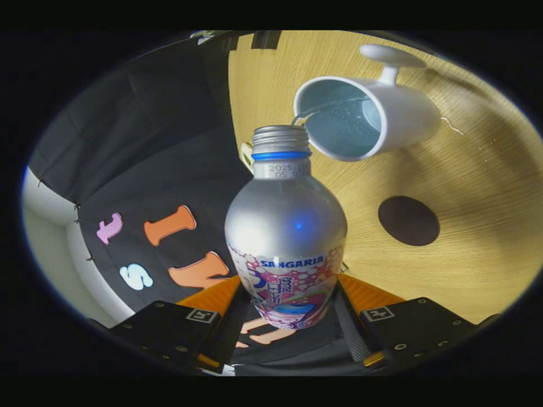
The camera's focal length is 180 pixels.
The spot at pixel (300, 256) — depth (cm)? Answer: Around 7.3 cm.
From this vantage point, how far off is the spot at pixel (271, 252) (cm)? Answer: Depth: 7.3 cm.
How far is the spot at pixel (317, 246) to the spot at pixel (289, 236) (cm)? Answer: About 1.4 cm.
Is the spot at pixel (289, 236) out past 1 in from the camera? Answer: yes
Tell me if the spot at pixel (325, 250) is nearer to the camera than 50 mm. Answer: no
